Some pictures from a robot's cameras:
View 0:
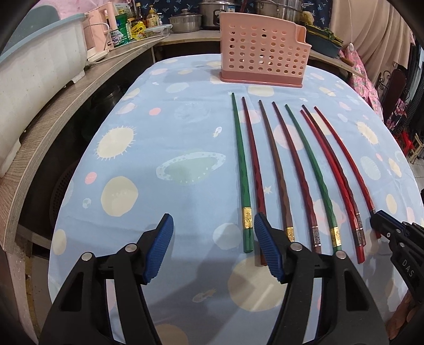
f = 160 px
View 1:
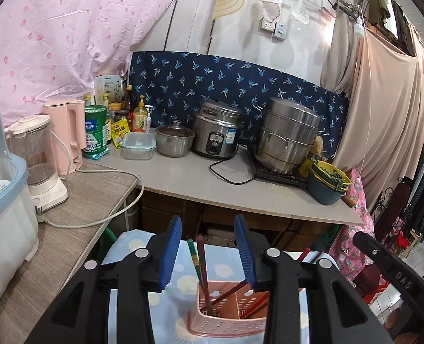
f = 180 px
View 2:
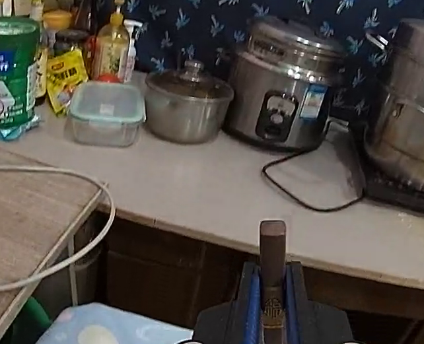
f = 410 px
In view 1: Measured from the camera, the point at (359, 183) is 73.0 centimetres away.
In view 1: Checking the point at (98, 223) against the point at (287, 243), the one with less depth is the point at (98, 223).
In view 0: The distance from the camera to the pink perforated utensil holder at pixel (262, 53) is 23.5 centimetres.
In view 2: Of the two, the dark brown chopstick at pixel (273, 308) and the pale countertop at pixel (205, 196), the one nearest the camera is the dark brown chopstick.
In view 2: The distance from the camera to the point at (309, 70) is 79.7 centimetres.
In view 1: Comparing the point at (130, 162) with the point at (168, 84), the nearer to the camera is the point at (130, 162).
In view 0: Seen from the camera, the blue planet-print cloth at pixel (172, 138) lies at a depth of 19.9 centimetres.
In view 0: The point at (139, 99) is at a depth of 26.7 centimetres.
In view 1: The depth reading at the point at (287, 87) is 92.2 centimetres.
